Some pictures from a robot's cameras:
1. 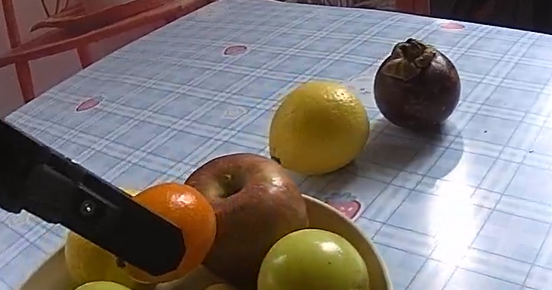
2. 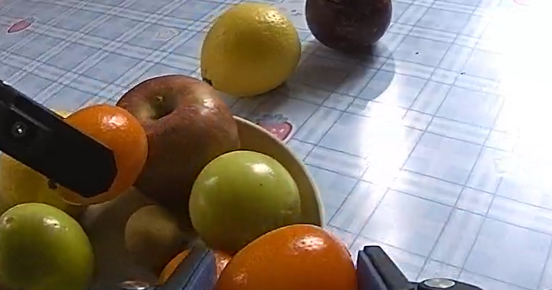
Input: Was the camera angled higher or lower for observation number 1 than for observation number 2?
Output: higher
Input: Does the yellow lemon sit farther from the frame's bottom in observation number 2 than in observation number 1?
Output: yes
